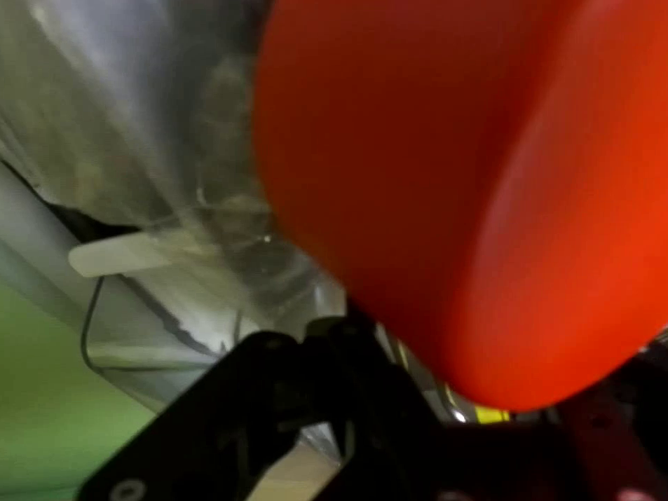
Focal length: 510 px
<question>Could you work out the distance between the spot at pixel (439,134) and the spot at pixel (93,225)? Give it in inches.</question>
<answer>5.6 inches</answer>
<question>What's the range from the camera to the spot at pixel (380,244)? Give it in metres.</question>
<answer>0.068 metres</answer>
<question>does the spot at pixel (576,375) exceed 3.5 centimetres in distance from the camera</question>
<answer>yep</answer>
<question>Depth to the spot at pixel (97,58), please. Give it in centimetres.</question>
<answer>8.3 centimetres</answer>
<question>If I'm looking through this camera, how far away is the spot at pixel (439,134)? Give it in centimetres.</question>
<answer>5.4 centimetres</answer>
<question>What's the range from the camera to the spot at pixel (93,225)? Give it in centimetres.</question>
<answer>16.5 centimetres</answer>
